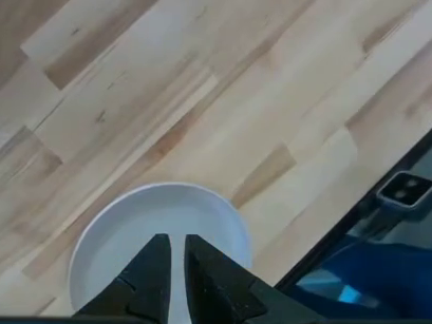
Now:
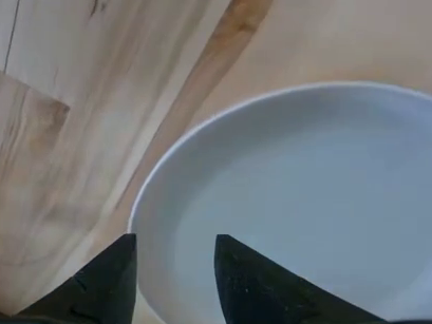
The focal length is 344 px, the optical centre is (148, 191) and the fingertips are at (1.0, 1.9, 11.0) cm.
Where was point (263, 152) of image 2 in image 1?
[155, 213]
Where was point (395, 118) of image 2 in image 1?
[214, 208]
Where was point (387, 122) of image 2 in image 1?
[210, 210]
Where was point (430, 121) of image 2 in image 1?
[223, 214]
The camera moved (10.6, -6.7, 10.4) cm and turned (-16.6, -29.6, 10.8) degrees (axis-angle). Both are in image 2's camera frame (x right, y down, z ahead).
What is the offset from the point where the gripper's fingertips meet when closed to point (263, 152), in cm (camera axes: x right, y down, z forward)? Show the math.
Match in image 1: (155, 213)
Lens distortion: small
Without the rotation = (155, 213) rotated by (16.6, 29.6, -10.8) degrees = (350, 84)
Disparity in x = 350 - 263 = 87 px
Pixels from centre = 350 - 148 = 202 px
Depth = (focal length × move right - pixels from centre × move ahead) / disparity = (344 × 10.6 - 202 × 10.4) / 87 = (3646.4 - 2100.8) / 87 = 1545.6 / 87 = 17.8 cm
Right of the camera = (x - centre x) × depth / focal length = (263 - 148) × 17.8 / 344 = 6.0 cm
Down from the camera = (y - centre y) × depth / focal length = (152 - 191) × 17.8 / 344 = -2.0 cm
Offset = (right, down, depth) - fingertips = (6.0, -2.0, 17.8) - (1.0, 1.9, 11.0) = (5.0, -3.9, 6.8) cm
Between the fingers? no
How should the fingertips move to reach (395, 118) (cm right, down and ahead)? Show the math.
Match in image 1: (214, 208)
Lens distortion: small
Without the rotation = (214, 208) rotated by (16.6, 29.6, -10.8) degrees = (441, 56)
Disparity in y = 56 - 118 = -62 px
Pixels from centre = 56 - 191 = -135 px
Depth = (focal length × move down - pixels from centre × move ahead) / disparity = (344 × (-6.7) - (-135) × 10.4) / (-62) = (-2304.8 - (-1404)) / (-62) = -900.8 / (-62) = 14.5 cm
Right of the camera ≈ 10.6 cm
Down from the camera ≈ -3.1 cm
Offset = (right, down, depth) - fingertips = (10.6, -3.1, 14.5) - (1.0, 1.9, 11.0) = (9.6, -5.0, 3.5) cm
Between the fingers? no
